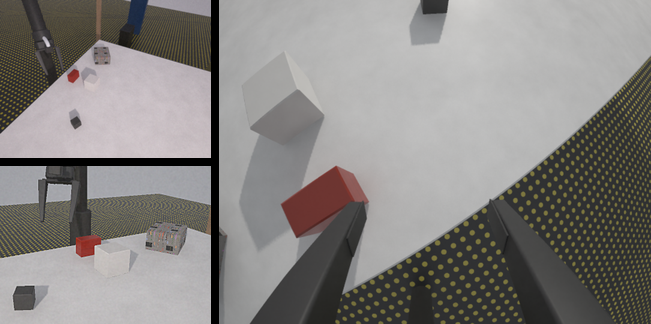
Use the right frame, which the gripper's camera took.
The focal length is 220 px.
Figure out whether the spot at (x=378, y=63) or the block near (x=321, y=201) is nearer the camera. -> The block near (x=321, y=201) is nearer the lens.
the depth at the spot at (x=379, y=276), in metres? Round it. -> 0.87 metres, roughly.
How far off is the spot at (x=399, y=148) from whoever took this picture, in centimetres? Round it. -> Its depth is about 20 centimetres.
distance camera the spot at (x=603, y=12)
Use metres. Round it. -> About 0.27 metres from the camera.
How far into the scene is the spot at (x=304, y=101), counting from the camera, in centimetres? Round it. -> It's roughly 16 centimetres from the lens.
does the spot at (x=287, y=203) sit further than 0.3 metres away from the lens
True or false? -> false
